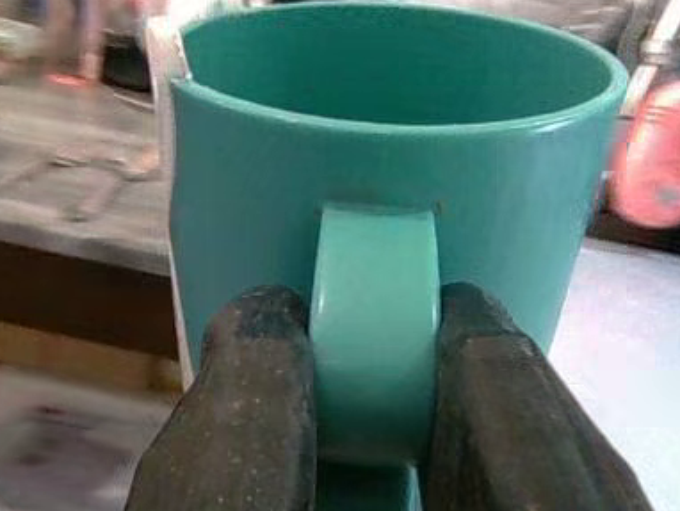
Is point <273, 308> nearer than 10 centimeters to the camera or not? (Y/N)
Y
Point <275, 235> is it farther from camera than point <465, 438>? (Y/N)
Y
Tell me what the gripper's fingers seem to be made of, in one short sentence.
They look like they are made of a dark, rubbery material.
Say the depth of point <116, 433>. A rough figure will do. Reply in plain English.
100 centimeters from the camera.
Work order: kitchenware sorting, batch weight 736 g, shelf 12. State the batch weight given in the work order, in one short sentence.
The batch weight is 736 g.
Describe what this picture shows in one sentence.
Two dark gripper fingers are on either side of the handle of a green mug, with a blurry, cluttered surface in the background.
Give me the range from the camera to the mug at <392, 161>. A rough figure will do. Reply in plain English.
Looks like 9 centimeters.
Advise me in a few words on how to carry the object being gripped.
Keep it upright, gripping the handle firmly.
